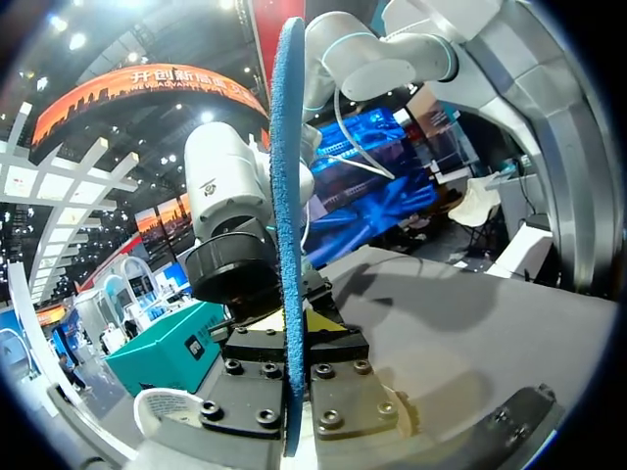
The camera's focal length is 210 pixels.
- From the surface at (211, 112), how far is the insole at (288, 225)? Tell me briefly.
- Roughly 552 centimetres.
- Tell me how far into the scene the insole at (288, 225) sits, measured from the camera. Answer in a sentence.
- It's roughly 7 centimetres from the lens.
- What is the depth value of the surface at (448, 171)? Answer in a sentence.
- The depth is 400 centimetres.
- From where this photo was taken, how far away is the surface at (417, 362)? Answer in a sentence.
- The surface at (417, 362) sits about 19 centimetres away.
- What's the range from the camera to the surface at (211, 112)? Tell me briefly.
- Looks like 407 centimetres.
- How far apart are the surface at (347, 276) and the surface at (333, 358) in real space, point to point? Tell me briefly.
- Around 61 centimetres, point to point.
